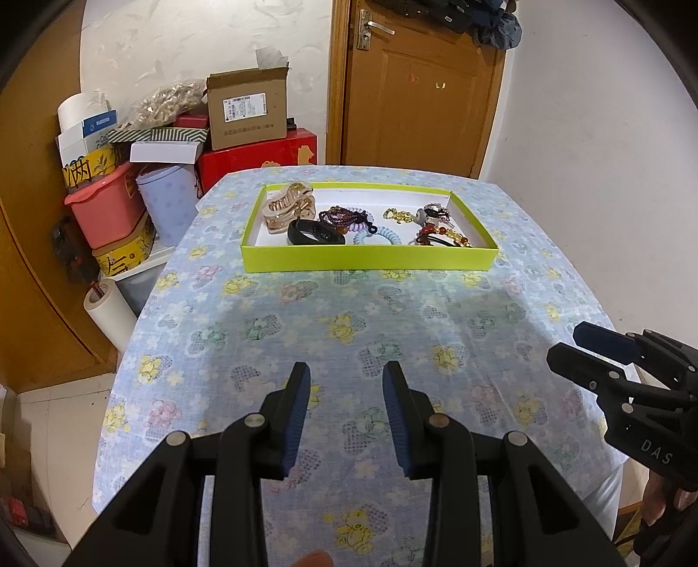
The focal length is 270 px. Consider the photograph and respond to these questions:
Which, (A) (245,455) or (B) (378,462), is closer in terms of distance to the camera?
(A) (245,455)

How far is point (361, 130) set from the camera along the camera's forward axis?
917mm

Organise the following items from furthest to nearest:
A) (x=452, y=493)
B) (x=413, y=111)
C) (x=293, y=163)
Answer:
(x=413, y=111) → (x=293, y=163) → (x=452, y=493)

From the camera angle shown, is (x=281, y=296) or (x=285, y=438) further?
(x=281, y=296)

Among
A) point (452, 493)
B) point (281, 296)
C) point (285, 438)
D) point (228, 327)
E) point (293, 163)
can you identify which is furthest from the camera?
point (293, 163)

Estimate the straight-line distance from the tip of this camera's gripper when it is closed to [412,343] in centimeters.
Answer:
9.9

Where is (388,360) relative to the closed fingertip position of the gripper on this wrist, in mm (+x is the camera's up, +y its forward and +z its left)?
(-12, 71, -34)

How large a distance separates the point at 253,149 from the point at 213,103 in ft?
0.68

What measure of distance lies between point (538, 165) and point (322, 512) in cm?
153.1

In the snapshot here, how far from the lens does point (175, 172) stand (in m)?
0.58

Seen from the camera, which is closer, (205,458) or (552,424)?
(205,458)

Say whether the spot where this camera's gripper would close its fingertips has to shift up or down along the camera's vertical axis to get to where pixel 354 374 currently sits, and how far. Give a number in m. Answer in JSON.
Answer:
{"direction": "down", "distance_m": 0.020}

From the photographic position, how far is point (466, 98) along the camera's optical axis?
3.028 feet

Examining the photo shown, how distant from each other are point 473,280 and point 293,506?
0.27 meters

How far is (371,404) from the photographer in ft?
0.58

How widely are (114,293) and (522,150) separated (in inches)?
72.99

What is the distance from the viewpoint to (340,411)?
6.75 inches

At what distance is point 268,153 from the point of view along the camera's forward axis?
741mm

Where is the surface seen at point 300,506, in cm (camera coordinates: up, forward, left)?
(-12.4, 12.4, 2.7)

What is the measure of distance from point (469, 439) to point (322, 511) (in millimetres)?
117

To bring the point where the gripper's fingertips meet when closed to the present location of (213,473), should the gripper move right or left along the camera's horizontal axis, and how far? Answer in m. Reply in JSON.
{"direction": "left", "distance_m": 0.040}

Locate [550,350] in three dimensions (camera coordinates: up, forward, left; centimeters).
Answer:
(-3.1, 12.3, -12.2)

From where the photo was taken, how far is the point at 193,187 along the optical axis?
0.67 m

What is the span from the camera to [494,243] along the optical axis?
27.0 cm

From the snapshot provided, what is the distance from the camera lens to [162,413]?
0.15 meters

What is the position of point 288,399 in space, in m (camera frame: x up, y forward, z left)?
(-0.036, 0.090, 0.020)

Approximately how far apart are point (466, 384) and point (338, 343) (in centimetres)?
10.8
